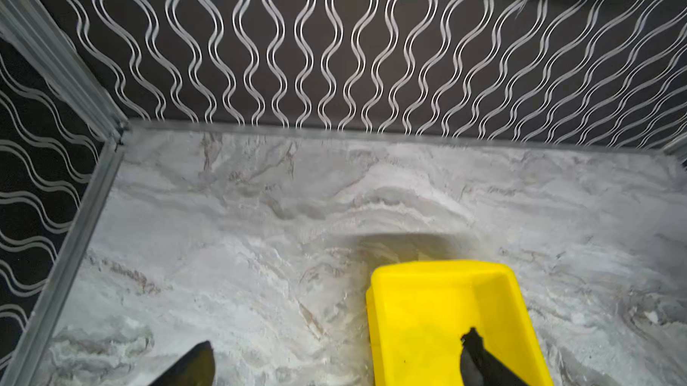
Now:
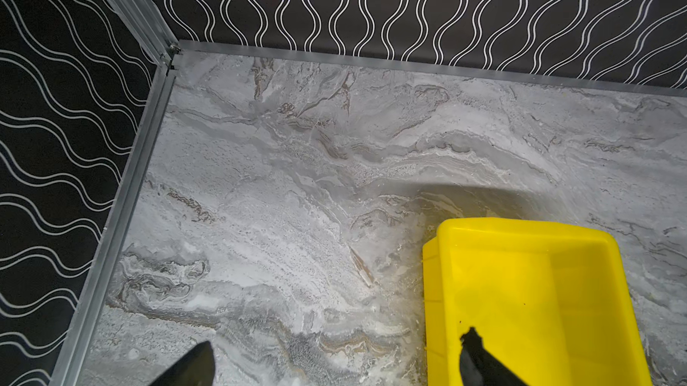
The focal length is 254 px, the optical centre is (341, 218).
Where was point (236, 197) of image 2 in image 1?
[184, 265]
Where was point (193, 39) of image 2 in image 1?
[143, 117]
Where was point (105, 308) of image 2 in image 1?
out of view
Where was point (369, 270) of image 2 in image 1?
[319, 322]
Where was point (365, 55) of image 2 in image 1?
[306, 127]
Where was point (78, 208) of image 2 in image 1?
[3, 296]
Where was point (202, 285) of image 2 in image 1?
[145, 362]
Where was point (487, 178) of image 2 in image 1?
[415, 225]
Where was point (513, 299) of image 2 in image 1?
[448, 332]
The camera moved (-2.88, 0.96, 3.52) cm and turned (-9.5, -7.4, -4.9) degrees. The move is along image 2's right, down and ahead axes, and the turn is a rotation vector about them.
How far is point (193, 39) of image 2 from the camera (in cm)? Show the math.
In image 1: (143, 117)
Lens distortion: small, but non-square pixels can throw off triangulation
Estimated depth ~ 43.2 cm
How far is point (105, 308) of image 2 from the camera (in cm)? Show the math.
In image 1: out of view, so can't triangulate
Estimated depth ~ 30.3 cm
